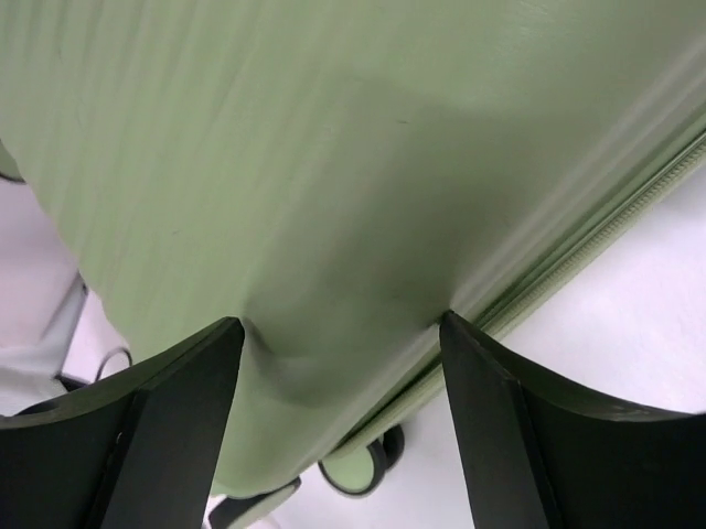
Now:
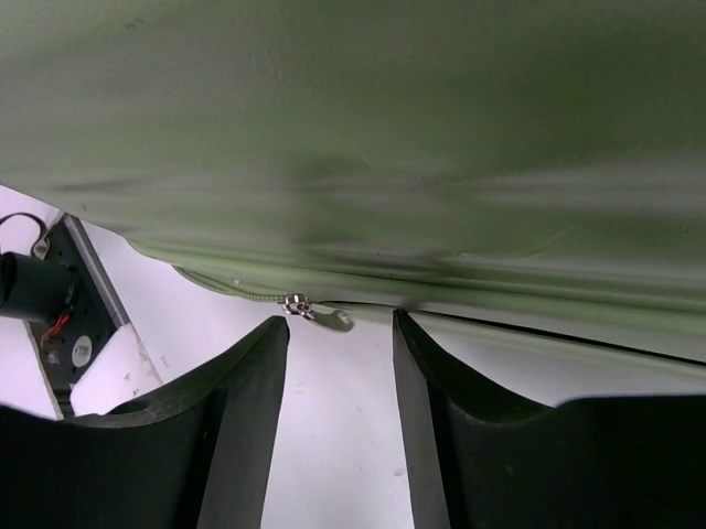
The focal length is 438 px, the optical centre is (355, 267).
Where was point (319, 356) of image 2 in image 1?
[386, 502]
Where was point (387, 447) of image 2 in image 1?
out of view
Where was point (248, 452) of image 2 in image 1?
on the gripper
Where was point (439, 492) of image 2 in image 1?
on the gripper
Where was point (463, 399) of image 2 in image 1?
on the gripper
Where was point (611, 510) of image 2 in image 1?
on the gripper
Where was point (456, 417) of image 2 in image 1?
on the gripper
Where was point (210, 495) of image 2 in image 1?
on the gripper
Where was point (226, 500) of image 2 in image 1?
on the gripper
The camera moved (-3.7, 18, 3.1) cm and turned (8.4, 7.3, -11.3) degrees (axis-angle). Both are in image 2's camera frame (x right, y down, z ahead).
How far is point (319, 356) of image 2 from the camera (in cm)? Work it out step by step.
Match in image 1: (386, 502)
Lens distortion: small
Without the rotation = (386, 502) rotated by (-8.4, -7.3, 11.3) degrees = (272, 590)
Parallax in y = 590 − 356 = 234 px
Pixels from centre = 590 − 267 = 323 px
Depth = (focal length × move down − pixels from centre × move ahead) / parallax = (438 × 18 − 323 × 3.1) / 234 = (7884 − 1001.3) / 234 = 6882.7 / 234 = 29.4 cm
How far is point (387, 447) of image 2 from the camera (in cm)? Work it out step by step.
Match in image 1: out of view, so can't triangulate
Estimated depth ≈ 25.0 cm
